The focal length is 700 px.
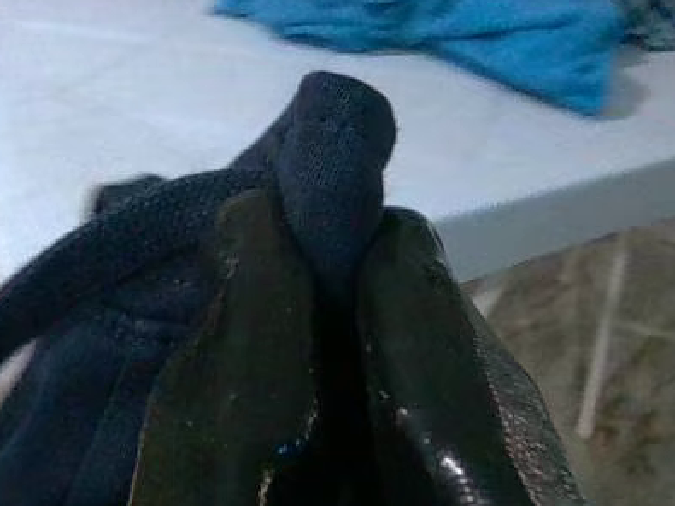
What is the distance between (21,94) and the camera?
367 millimetres

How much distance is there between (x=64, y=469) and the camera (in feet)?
0.335

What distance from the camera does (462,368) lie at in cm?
6.5

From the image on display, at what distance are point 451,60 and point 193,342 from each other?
0.422 metres

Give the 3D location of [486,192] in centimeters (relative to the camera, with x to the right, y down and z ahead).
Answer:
(6.9, -2.8, 32.9)

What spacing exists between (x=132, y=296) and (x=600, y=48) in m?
0.371

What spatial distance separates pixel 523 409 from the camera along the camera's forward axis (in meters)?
0.065

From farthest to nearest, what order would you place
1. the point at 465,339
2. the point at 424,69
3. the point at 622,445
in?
the point at 622,445 > the point at 424,69 > the point at 465,339

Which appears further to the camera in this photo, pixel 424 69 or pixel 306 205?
pixel 424 69

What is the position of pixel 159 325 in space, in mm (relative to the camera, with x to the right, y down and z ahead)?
(-27, 11, 103)

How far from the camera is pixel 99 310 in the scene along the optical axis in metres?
0.105

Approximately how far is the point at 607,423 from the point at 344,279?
4.048 feet

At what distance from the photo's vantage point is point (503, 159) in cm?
35.7

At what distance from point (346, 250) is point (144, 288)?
4.0 centimetres

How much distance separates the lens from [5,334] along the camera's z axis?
0.355ft

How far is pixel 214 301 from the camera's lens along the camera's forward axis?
7.2 centimetres

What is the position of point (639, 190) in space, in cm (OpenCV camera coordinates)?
(15.6, -3.3, 37.1)

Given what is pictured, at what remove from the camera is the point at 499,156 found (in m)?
0.358

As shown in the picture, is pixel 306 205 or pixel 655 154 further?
pixel 655 154

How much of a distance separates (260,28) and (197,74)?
10.1 cm

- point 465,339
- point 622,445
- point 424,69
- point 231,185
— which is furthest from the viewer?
point 622,445

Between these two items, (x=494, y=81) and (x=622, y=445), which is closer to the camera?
(x=494, y=81)
